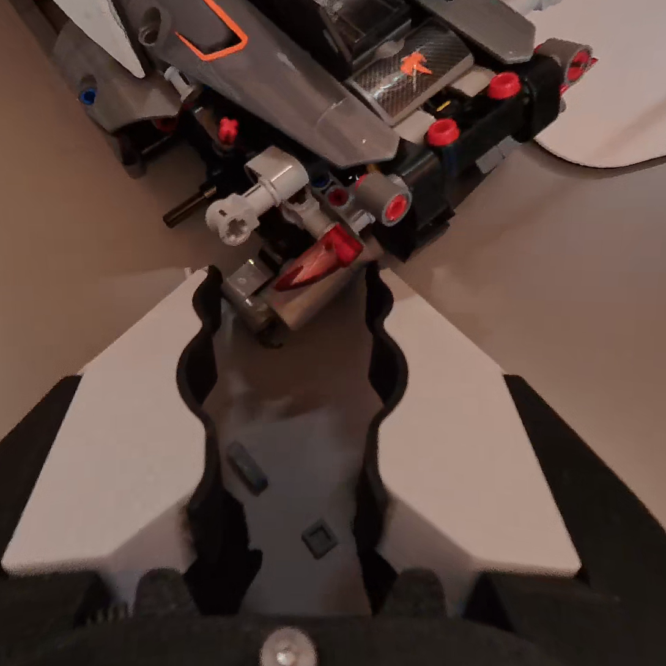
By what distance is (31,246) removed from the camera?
166mm

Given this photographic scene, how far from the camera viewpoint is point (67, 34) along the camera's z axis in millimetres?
134

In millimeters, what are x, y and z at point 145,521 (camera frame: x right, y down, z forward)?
(-25, 25, 65)

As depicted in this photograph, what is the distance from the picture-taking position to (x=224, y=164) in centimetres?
14.4

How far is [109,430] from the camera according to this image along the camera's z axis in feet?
0.256

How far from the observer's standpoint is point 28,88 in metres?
0.178

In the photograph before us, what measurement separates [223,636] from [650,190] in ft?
0.628

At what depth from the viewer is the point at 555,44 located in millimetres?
113

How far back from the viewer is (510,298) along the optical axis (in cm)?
16.8

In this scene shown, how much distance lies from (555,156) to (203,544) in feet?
0.561

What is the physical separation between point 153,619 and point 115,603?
16 mm

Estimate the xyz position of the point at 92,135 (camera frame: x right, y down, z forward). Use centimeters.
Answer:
(-9.1, -7.4, 17.5)

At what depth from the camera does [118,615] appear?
6.6 centimetres

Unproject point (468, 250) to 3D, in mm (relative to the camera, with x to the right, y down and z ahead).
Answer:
(45, -29, 171)

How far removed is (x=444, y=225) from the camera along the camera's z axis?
0.478 feet
